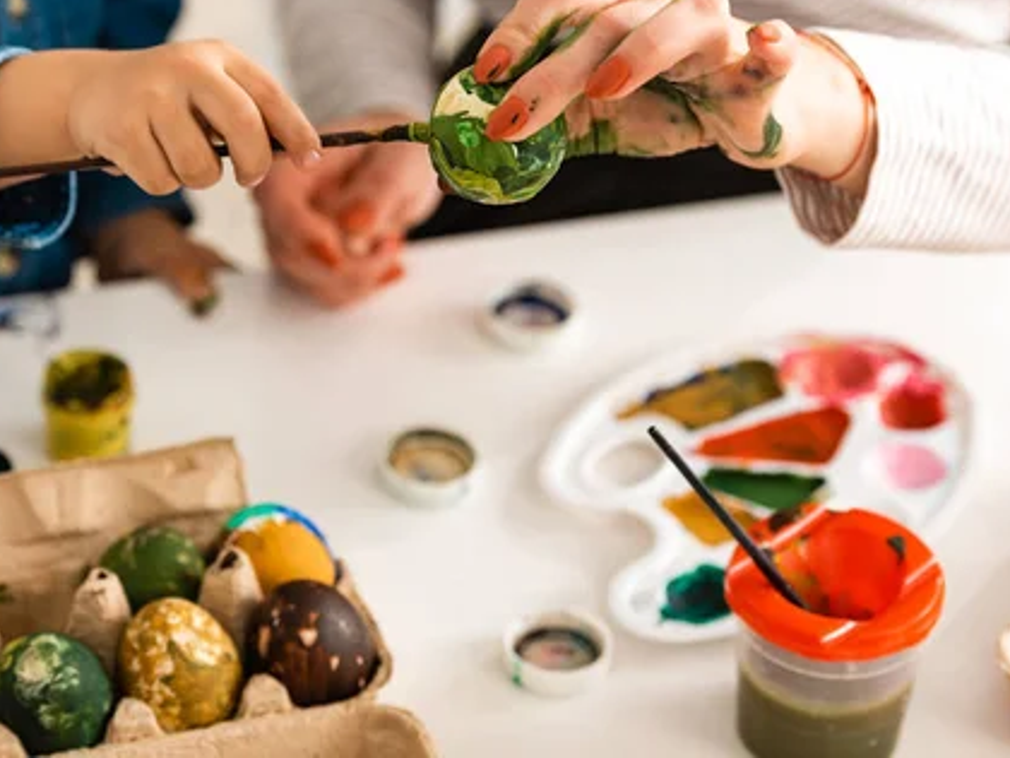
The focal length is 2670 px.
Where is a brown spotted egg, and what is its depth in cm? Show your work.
Position in the image: (311, 643)
Endpoints: (260, 605), (369, 684)
Size in the image = √((369 - 260)² + (684 - 605)²) = 135 px
True size ≈ 4.6 cm
Depth = focal length × true size / size in the image = 2670 × 4.6 / 135 = 91.0 cm
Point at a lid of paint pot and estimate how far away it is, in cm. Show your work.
Position in the image: (840, 585)
Endpoints: (727, 576), (943, 593)
Size in the image = √((943 - 727)² + (593 - 576)²) = 217 px
True size ≈ 7.5 cm
Depth = focal length × true size / size in the image = 2670 × 7.5 / 217 = 92.3 cm
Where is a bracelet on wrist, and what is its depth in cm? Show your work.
Position in the image: (864, 99)
Endpoints: (833, 39), (859, 162)
Size in the image = √((859 - 833)² + (162 - 39)²) = 126 px
True size ≈ 4.7 cm
Depth = focal length × true size / size in the image = 2670 × 4.7 / 126 = 99.6 cm
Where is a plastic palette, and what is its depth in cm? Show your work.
Position in the image: (758, 456)
Endpoints: (556, 499), (965, 398)
Size in the image = √((965 - 556)² + (499 - 398)²) = 421 px
True size ≈ 17.0 cm
Depth = focal length × true size / size in the image = 2670 × 17.0 / 421 = 107.8 cm
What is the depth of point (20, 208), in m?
1.03
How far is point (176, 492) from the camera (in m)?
0.97
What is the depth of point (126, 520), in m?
0.97
